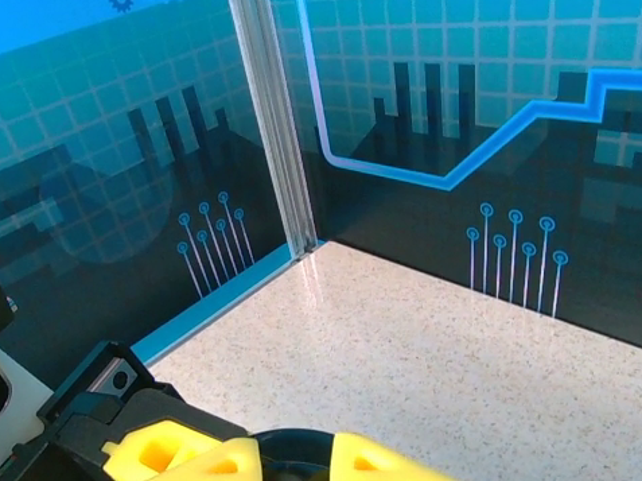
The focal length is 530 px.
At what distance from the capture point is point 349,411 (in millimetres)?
577

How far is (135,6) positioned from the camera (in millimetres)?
649

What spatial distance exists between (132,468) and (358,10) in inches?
24.83

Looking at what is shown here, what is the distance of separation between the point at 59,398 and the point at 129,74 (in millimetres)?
590

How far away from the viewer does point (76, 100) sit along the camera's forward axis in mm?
624

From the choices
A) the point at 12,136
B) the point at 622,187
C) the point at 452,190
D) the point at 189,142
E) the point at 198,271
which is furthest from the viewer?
the point at 198,271

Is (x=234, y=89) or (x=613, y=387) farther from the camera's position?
(x=234, y=89)

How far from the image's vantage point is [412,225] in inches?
29.80

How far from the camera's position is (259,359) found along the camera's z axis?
0.674 meters

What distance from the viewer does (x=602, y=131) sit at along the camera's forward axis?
524 mm

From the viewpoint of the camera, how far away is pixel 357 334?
686mm

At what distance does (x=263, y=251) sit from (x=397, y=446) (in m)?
0.454

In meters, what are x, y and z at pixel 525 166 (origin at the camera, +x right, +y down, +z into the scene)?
(0.223, -0.080, 0.596)

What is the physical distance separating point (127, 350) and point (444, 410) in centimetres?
45.5

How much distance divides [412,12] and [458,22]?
5.9 cm

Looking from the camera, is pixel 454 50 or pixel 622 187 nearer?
pixel 622 187

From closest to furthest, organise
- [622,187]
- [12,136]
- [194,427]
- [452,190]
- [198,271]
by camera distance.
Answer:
[194,427] → [622,187] → [12,136] → [452,190] → [198,271]

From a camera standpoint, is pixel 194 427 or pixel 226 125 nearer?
pixel 194 427

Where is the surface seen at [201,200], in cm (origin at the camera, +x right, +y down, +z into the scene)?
(-18.0, -6.0, 78.6)

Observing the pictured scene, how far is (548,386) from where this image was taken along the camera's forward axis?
1.857 feet

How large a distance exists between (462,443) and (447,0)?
0.456m

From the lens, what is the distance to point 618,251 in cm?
56.4

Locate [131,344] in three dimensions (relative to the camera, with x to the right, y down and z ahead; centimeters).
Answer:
(-28.1, 15.4, 75.8)
